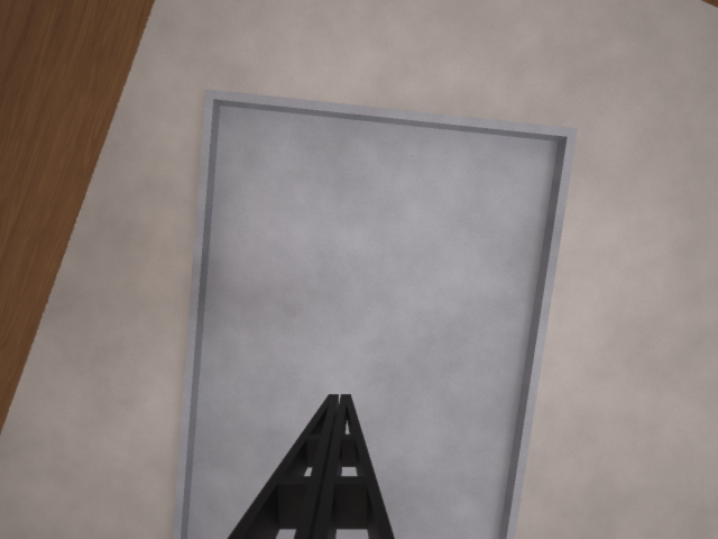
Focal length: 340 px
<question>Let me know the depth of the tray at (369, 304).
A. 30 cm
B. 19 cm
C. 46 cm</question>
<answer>B.</answer>
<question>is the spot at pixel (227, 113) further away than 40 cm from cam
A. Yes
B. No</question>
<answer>B.</answer>
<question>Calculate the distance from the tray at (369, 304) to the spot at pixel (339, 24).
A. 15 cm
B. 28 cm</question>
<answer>A.</answer>
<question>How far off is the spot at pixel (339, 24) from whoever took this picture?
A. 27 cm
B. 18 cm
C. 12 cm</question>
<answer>B.</answer>
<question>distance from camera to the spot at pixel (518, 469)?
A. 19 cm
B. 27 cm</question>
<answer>A.</answer>
